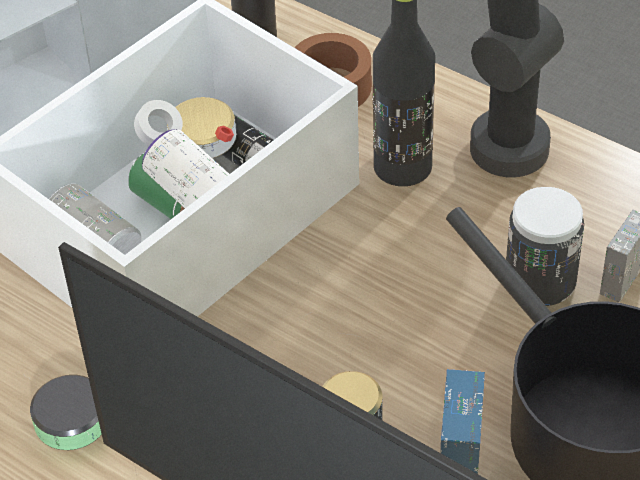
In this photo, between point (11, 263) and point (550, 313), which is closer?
point (550, 313)

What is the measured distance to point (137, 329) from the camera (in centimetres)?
147.0

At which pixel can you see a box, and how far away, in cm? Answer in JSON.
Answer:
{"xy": [622, 259], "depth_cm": 185.1}

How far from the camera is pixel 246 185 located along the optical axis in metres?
1.848

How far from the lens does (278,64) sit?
199.7 cm

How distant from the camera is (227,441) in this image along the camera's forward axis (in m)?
1.507

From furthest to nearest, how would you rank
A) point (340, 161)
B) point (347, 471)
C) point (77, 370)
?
1. point (340, 161)
2. point (77, 370)
3. point (347, 471)

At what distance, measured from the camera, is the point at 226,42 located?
2.053 metres

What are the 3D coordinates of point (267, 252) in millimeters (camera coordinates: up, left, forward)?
(-15, 64, 1962)

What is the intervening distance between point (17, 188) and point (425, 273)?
49.7 cm

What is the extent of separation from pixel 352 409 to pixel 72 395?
56.0cm

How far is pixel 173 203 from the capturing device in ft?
6.448

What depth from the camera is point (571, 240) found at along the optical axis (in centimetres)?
183.0

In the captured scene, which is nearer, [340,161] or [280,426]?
[280,426]

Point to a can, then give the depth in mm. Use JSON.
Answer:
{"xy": [181, 167], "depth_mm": 1901}

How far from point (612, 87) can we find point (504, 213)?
146.8 cm

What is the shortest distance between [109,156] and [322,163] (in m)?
0.286

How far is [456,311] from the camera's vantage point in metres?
1.906

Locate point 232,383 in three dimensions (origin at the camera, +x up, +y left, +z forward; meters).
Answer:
(-0.127, 0.078, 1.424)
